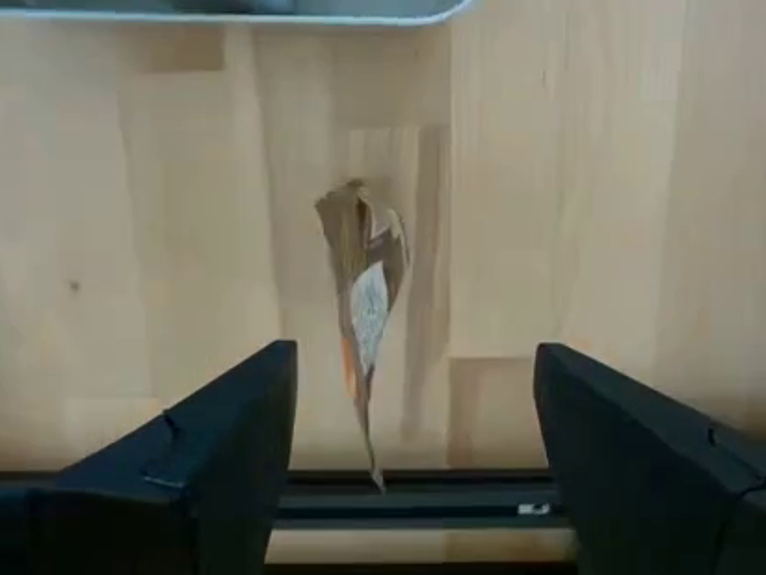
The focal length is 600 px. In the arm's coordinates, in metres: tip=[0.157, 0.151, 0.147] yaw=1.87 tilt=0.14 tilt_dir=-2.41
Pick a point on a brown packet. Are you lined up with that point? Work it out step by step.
Brown packet: pixel (372, 254)
Where the gripper would land: (404, 229)
Error right in the image ≈ -0.012 m
Error up in the image ≈ -0.001 m
Image right, in the arm's axes = (cos(yaw), sin(yaw)) = (cos(1.87), sin(1.87)) = (-0.295, 0.956)
Image up, in the arm's axes = (-sin(yaw), cos(yaw)) = (-0.956, -0.295)
Move = error right · image right + error up · image up = -0.012 · (-0.295, 0.956) + (-0.001) · (-0.956, -0.295) = (0.004, -0.011) m
Goal = tip + move = (0.157, 0.151) + (0.004, -0.011) = (0.161, 0.140) m
Distance to move = √(0.004² + (-0.011)²) = 0.012 m
Lined up (within 0.02 m)? 0.012 < 0.02, so yes
